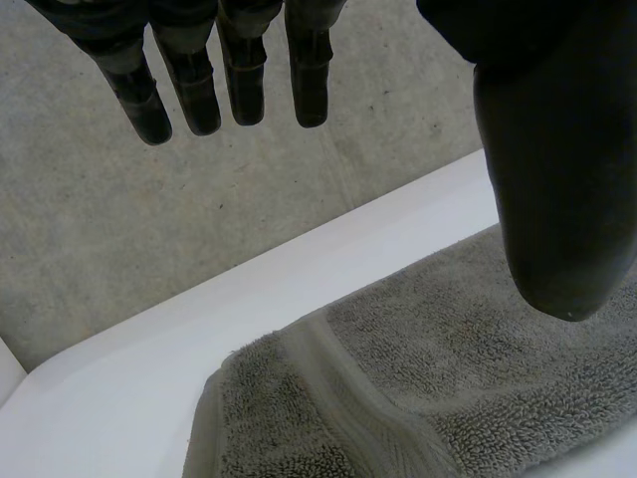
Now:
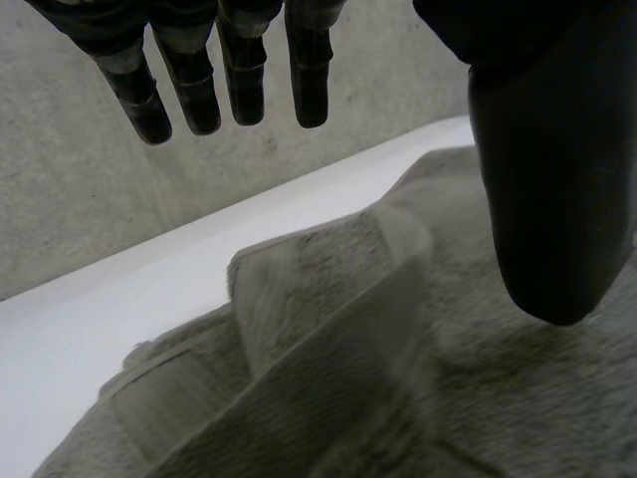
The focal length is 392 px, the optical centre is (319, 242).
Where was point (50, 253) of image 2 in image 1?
[265, 229]
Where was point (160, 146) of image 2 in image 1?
[345, 136]
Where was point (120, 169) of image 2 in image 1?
[315, 158]
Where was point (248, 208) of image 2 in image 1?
[422, 189]
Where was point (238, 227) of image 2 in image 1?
[423, 205]
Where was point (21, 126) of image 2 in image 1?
[248, 128]
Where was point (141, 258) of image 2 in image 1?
[342, 233]
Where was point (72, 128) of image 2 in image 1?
[281, 127]
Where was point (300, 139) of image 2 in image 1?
[462, 122]
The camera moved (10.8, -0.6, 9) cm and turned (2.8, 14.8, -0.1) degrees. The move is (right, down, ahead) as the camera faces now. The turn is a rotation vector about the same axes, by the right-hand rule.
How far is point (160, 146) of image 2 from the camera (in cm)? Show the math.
Match in image 1: (345, 136)
Lens distortion: small
Without the rotation = (345, 136) rotated by (-2.8, -14.8, 0.1) degrees = (243, 155)
Shift in x = 243 - 160 = 83 px
Pixels from centre = 243 - 319 = -76 px
Depth = (focal length * move right - pixels from centre * move ahead) / shift = (392 * 10.8 - (-76) * 9) / 83 = (4233.6 - (-684)) / 83 = 4917.6 / 83 = 59.2 cm
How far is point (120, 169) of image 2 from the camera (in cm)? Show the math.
Match in image 1: (315, 158)
Lens distortion: small
Without the rotation = (315, 158) rotated by (-2.8, -14.8, 0.1) degrees = (212, 175)
Shift in x = 212 - 120 = 92 px
Pixels from centre = 212 - 319 = -107 px
Depth = (focal length * move right - pixels from centre * move ahead) / shift = (392 * 10.8 - (-107) * 9) / 92 = (4233.6 - (-963)) / 92 = 5196.6 / 92 = 56.5 cm
